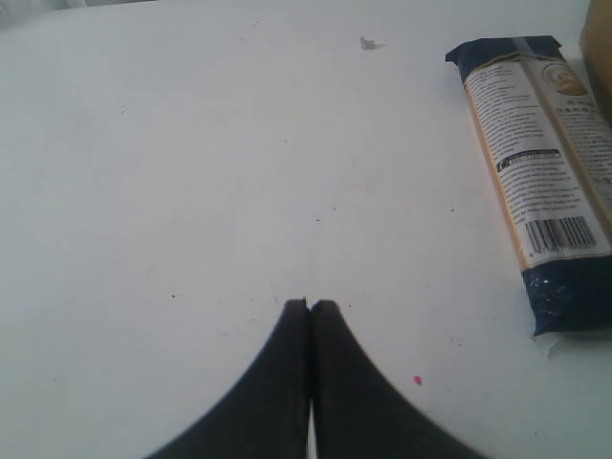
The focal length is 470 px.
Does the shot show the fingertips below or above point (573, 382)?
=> Above.
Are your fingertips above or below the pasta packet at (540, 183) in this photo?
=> Below.
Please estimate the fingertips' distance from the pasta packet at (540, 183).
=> Approximately 247 mm.
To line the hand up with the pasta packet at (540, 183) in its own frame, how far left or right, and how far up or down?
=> 152 mm to the right / 21 mm down.
